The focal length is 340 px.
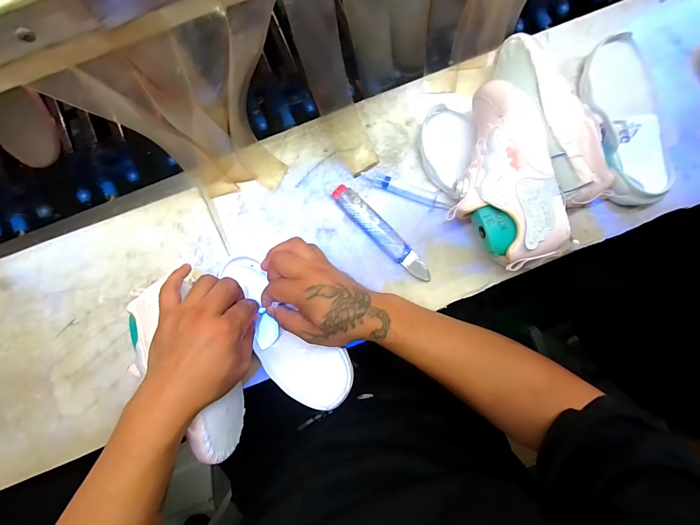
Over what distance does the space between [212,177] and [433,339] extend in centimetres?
34.0

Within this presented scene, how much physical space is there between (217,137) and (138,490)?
1.126 feet

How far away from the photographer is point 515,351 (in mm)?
342

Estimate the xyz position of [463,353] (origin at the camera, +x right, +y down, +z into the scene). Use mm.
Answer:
(115, 92, 345)

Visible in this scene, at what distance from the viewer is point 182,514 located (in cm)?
89.1

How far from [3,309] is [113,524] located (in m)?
0.346

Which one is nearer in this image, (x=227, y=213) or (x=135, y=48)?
(x=135, y=48)

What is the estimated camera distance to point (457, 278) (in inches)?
17.33

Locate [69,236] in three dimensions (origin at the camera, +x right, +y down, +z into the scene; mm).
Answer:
(-372, -34, 451)

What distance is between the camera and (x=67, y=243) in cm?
44.8

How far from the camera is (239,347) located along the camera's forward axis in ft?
1.109

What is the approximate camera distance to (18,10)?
0.222 m

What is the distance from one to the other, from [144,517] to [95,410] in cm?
19.9

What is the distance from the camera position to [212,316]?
0.329m

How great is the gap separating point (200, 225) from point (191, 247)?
0.031 m

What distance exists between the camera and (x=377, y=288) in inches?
17.14

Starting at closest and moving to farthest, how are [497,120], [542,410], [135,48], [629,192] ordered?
[135,48]
[542,410]
[497,120]
[629,192]

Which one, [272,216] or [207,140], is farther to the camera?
[272,216]

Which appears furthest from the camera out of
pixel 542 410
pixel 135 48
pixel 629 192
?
pixel 629 192

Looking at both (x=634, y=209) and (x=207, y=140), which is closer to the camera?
(x=207, y=140)

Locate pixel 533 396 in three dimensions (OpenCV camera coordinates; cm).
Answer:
(17.1, 12.5, 31.8)

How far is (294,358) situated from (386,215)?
0.703 ft

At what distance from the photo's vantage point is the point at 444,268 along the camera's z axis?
0.441 m
